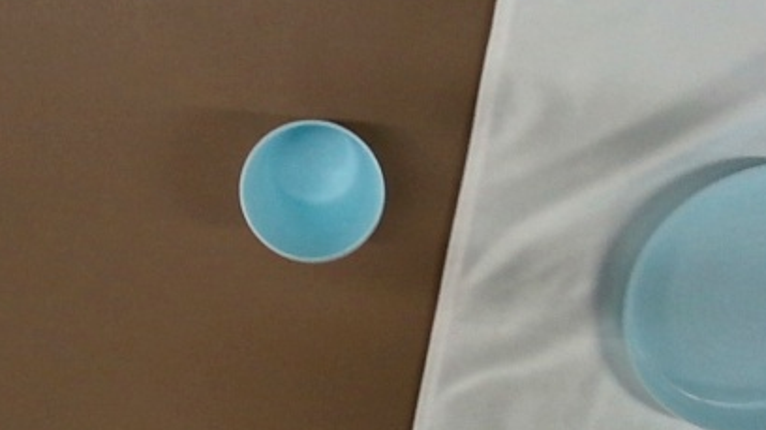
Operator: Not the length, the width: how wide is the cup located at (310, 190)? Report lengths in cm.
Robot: The cup located at (310, 190): about 8.6 centimeters.
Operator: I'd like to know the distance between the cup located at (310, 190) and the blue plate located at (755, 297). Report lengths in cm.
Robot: About 29.5 centimeters, straight-line.
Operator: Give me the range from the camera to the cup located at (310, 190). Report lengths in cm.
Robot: The depth is 46.3 centimeters.
